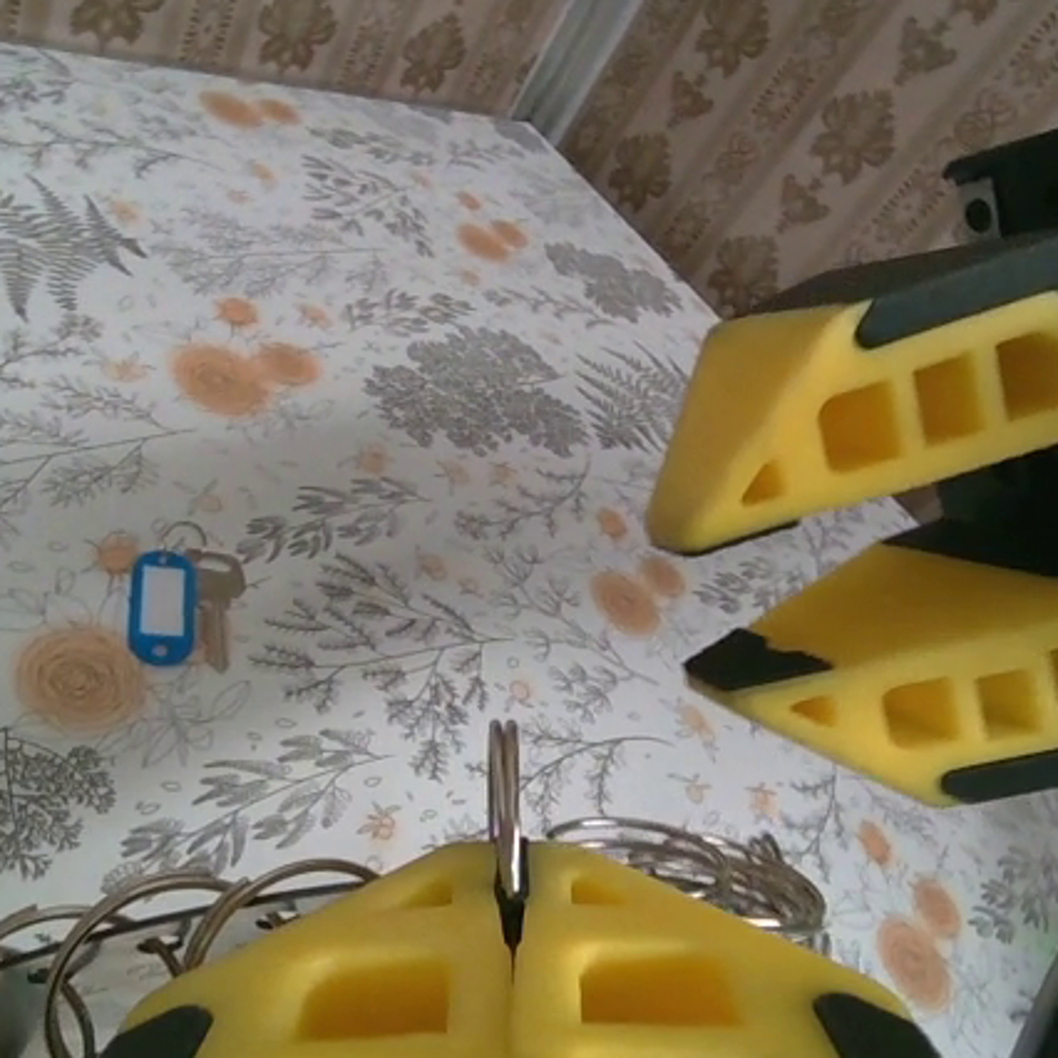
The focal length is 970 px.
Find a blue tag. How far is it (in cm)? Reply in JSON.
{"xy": [162, 634], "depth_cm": 33.6}
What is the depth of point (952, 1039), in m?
0.399
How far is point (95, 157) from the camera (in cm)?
50.7
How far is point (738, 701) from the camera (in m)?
0.140
